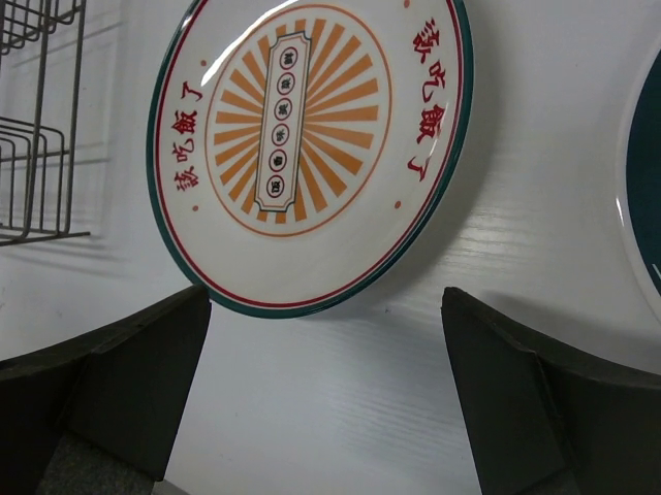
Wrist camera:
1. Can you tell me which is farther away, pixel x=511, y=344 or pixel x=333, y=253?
Pixel x=333, y=253
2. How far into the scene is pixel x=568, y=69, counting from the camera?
Around 15.2 cm
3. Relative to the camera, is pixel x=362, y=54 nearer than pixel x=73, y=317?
Yes
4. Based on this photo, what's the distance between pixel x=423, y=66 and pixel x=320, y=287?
Around 10.6 cm
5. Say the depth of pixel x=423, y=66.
Around 17.1 cm
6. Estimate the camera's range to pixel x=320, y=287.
Around 18.6 cm
